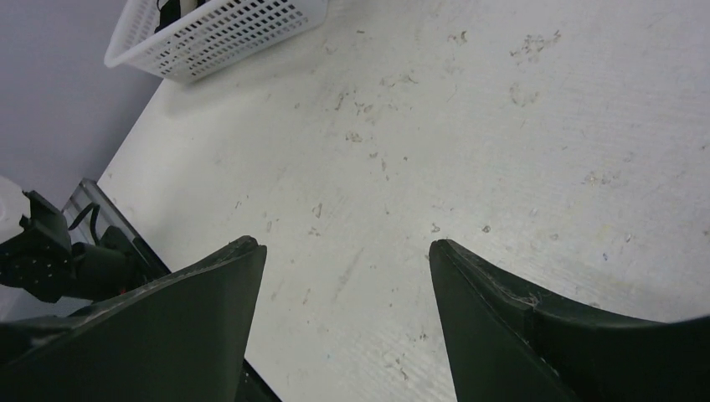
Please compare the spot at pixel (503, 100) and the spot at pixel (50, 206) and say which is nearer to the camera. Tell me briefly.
Should be the spot at pixel (503, 100).
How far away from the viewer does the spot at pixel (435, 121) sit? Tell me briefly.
That's 313 millimetres.
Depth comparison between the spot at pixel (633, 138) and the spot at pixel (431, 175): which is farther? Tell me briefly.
the spot at pixel (431, 175)
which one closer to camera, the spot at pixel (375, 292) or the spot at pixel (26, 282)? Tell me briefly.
The spot at pixel (375, 292), it seems.
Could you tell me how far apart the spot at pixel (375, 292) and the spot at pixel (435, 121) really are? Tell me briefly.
The distance is about 153 millimetres.
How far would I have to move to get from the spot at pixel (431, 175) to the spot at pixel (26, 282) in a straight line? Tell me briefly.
I'd say 408 millimetres.
